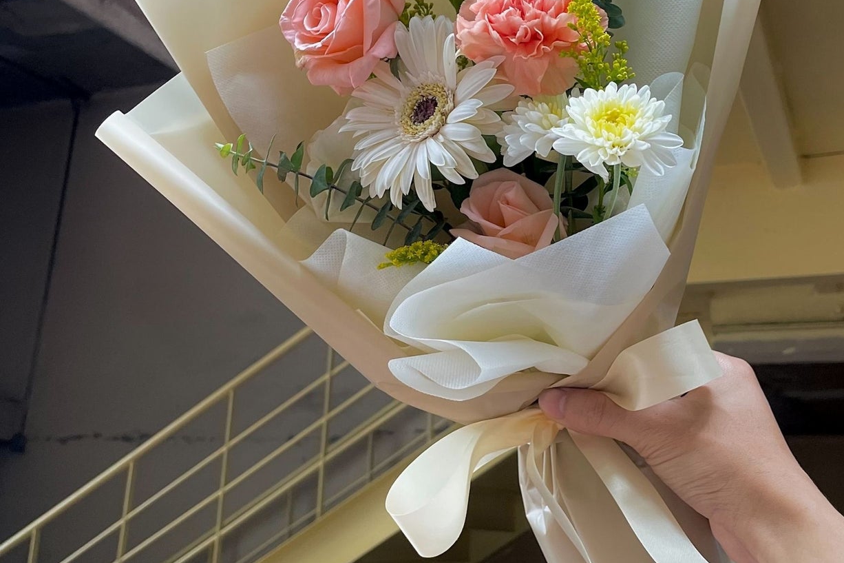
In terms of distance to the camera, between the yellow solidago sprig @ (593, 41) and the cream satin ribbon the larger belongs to the cream satin ribbon.
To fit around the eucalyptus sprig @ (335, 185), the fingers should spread 33 millimeters.
